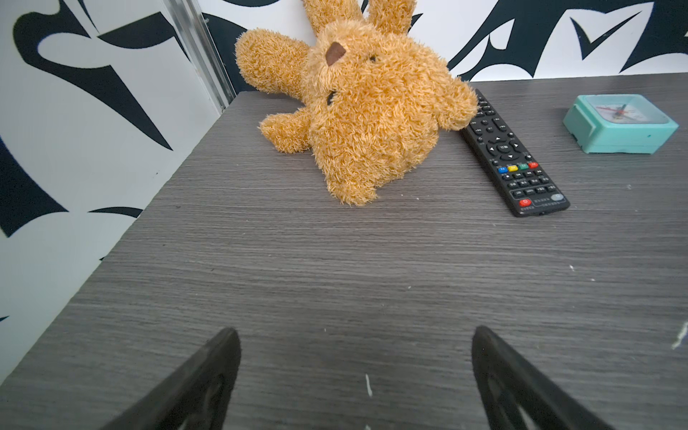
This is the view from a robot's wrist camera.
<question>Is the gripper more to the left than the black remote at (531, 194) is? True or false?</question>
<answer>True.</answer>
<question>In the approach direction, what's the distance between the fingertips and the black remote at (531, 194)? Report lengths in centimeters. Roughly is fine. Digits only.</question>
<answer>12</answer>
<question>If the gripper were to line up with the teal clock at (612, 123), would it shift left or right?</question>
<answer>right</answer>
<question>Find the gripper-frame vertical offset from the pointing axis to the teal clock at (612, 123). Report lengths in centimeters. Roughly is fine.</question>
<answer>5 up</answer>
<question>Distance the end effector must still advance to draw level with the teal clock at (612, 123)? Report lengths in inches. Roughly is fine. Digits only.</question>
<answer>7</answer>
